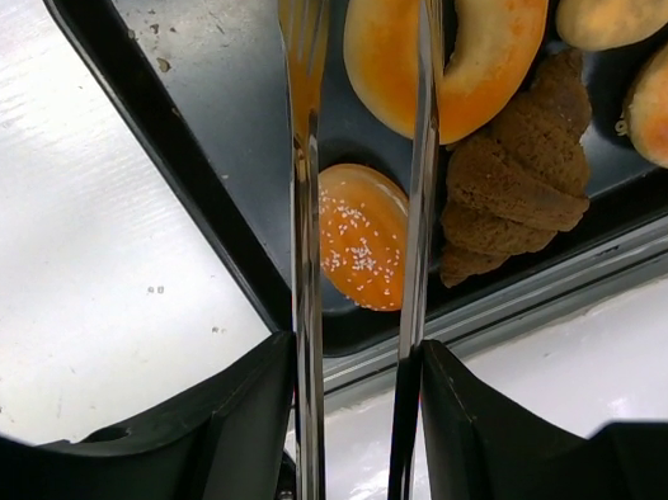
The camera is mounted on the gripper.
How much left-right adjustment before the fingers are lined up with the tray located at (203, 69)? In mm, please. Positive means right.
-72
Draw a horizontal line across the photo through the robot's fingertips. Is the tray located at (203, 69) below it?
no
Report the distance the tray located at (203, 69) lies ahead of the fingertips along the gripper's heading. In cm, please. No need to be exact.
14
